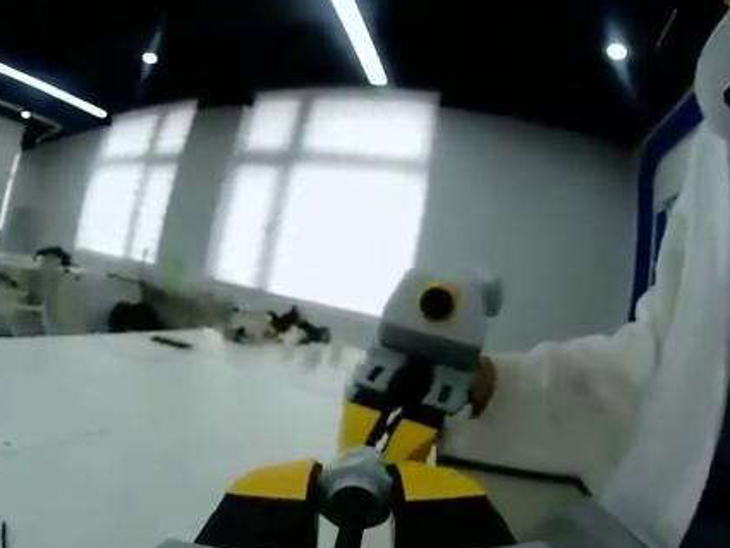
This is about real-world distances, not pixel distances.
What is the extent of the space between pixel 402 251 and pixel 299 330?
97.0cm

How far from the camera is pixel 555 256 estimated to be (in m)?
2.24

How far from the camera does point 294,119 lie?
8.998ft

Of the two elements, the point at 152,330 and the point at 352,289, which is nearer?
the point at 152,330

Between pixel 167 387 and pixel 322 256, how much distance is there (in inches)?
72.65

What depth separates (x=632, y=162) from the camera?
2.14 metres

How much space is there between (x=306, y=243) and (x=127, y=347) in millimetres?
1716

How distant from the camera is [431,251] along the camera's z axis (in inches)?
95.64

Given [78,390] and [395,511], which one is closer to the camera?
[395,511]

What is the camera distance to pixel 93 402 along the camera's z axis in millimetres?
576

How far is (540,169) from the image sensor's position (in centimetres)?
230.6

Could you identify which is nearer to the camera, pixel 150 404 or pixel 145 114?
pixel 150 404

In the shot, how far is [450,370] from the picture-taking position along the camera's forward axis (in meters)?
0.25

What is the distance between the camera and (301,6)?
83.86 inches

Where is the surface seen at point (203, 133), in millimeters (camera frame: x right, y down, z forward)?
(-1459, -1316, 2929)

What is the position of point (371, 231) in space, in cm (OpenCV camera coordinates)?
(4.9, -30.1, 253.7)

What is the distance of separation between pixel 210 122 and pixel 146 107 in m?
1.06
